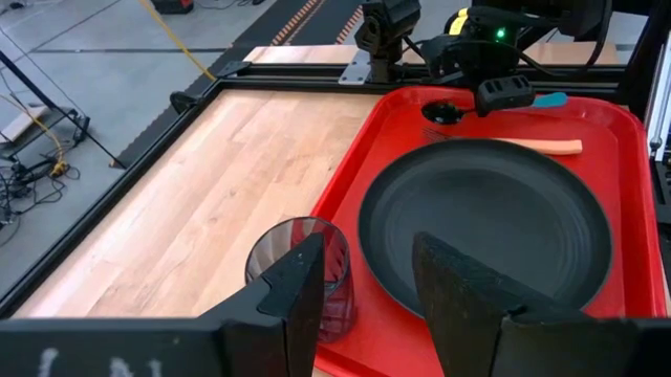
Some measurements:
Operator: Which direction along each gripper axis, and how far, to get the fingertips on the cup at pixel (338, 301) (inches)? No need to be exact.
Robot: I can touch the cup at pixel (338, 301) with my fingertips by moving 0 in left, 5 in down and 5 in forward.
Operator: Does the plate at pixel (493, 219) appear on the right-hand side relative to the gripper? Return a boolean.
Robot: True
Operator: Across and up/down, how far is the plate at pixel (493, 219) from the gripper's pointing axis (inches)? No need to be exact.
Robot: To line the gripper up with the plate at pixel (493, 219) in its own frame, it should move 7 in right and 4 in down.
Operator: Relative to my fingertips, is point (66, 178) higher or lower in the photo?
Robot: Point (66, 178) is higher in the photo.
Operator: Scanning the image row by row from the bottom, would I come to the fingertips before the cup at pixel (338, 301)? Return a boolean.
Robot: False.
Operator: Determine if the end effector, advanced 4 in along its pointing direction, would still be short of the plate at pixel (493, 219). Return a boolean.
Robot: True
